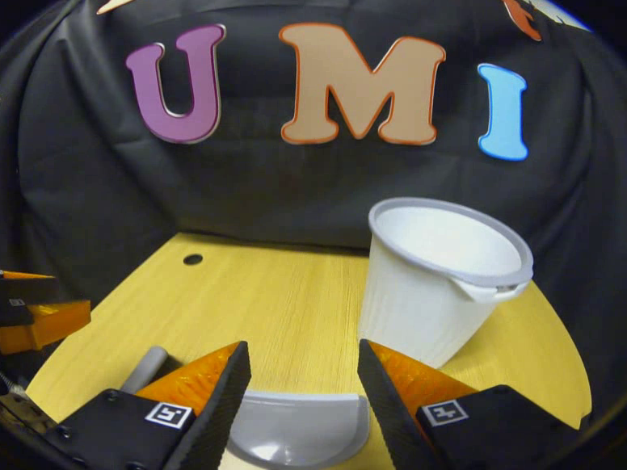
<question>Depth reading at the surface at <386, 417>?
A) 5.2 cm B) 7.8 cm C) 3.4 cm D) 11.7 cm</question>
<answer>B</answer>
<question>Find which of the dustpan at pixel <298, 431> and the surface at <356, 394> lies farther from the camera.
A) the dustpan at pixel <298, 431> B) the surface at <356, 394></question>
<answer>B</answer>
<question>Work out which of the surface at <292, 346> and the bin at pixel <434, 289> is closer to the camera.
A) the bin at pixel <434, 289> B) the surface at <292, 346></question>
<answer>A</answer>
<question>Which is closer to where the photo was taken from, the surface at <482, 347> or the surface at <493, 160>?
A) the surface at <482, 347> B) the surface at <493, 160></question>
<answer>A</answer>
